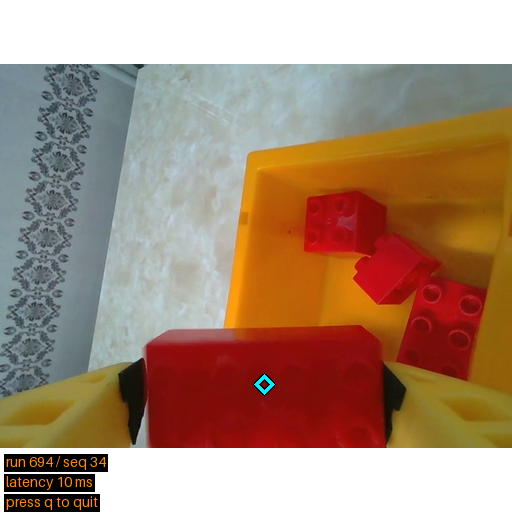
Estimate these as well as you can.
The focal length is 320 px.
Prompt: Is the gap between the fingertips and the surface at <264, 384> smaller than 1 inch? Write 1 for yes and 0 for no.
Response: 1

